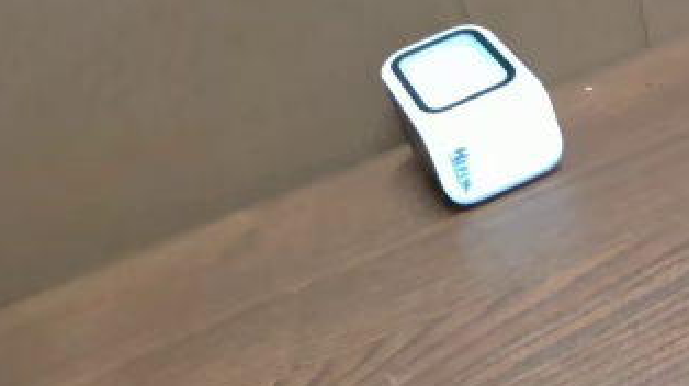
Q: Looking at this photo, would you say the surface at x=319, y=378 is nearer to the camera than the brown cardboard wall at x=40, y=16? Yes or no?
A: yes
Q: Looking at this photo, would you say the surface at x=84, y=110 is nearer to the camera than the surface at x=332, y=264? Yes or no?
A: no
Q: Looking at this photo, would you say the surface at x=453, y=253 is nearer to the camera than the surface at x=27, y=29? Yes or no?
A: yes
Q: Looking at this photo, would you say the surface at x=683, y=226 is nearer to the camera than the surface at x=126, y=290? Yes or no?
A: yes
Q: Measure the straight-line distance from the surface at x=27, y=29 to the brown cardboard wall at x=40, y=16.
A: 16 millimetres
